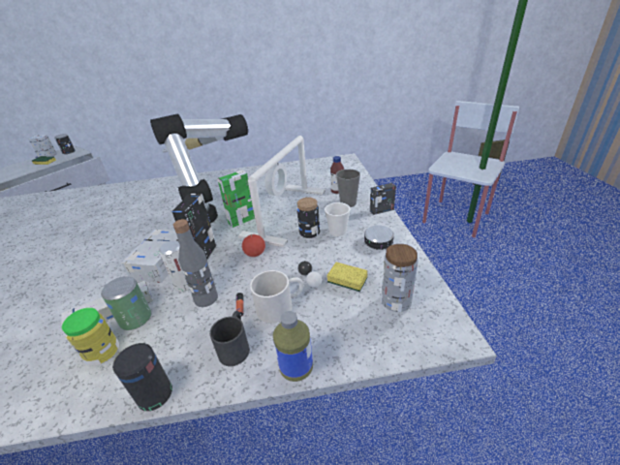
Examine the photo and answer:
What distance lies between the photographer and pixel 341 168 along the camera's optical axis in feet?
3.973

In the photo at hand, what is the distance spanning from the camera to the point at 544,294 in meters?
2.014

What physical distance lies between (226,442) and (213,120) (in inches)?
52.38

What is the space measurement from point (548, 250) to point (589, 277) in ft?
0.969

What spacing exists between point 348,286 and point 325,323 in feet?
0.404

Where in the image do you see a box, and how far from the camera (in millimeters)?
[382,199], 1100 millimeters

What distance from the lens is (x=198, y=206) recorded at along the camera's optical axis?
921 mm

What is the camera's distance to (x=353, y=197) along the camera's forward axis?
1.150m

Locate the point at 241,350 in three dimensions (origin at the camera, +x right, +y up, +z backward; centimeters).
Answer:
(-13.9, -23.9, -68.2)

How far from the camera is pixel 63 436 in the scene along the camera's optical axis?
23.85 inches

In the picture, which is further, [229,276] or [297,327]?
[229,276]

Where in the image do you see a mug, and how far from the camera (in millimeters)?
(227, 332), 726 millimeters

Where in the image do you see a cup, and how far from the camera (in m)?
(348, 186), 1.119 m

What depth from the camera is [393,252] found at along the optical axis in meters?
0.719

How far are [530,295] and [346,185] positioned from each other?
158.7cm

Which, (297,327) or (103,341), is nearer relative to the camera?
(297,327)

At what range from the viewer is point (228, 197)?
1058 millimetres

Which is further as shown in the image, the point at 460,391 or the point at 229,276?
the point at 460,391

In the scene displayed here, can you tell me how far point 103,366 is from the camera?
71.3cm

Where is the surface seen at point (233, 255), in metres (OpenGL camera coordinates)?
(-0.226, -0.068, -0.998)
